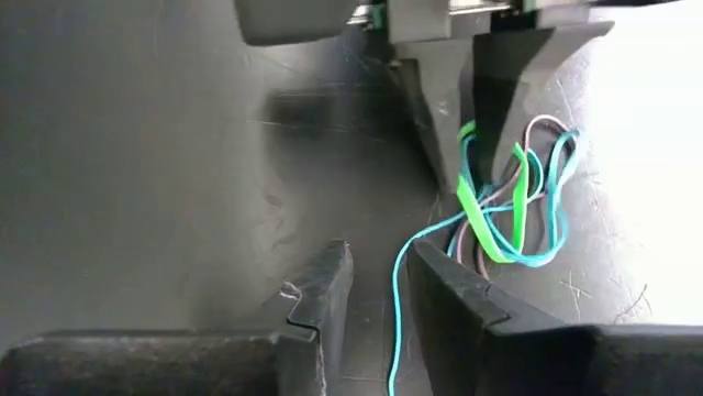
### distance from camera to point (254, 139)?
17.1 centimetres

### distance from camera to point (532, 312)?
6.4 centimetres

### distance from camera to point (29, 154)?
15.7 centimetres

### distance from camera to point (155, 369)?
3.6 centimetres

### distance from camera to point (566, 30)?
12.3 centimetres

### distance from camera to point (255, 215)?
16.3 centimetres

